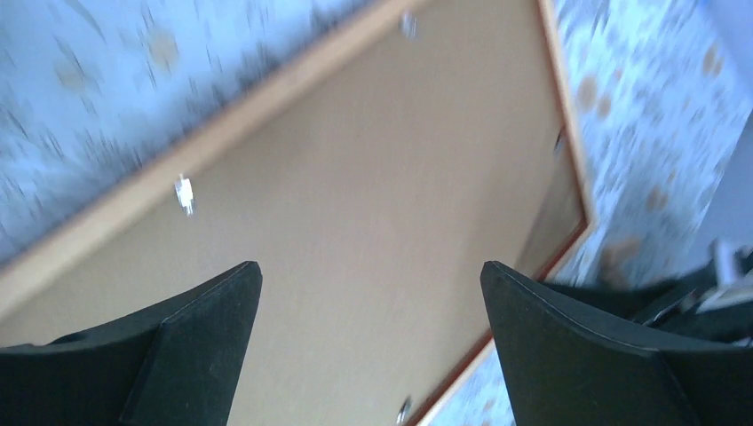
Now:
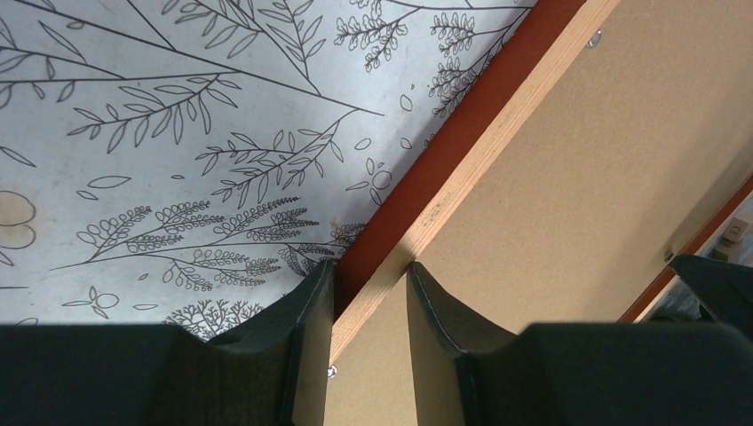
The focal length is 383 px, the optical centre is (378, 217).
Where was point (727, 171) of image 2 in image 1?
[561, 212]
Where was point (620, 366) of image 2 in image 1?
on the gripper
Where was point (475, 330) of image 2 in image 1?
on the gripper
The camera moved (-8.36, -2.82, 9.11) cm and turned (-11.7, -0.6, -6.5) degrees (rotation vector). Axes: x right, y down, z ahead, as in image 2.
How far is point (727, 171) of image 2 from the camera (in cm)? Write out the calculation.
Match in image 1: (561, 212)
Lens distortion: small
With the camera's turn undone = (561, 212) rotated by (11.7, 0.6, 6.5) degrees = (573, 154)
Shift in x = 573 − 727 = -154 px
Pixels from centre = 573 − 378 = 195 px
Depth = (focal length × move right − pixels from centre × move ahead) / shift = (383 × (-8.36) − 195 × 9.11) / (-154) = (-3201.88 − 1776.45) / (-154) = -4978.33 / (-154) = 32.3 cm
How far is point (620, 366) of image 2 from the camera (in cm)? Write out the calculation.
Match in image 1: it moves with the camera, so can't triangulate
Estimated depth ≈ 3.2 cm
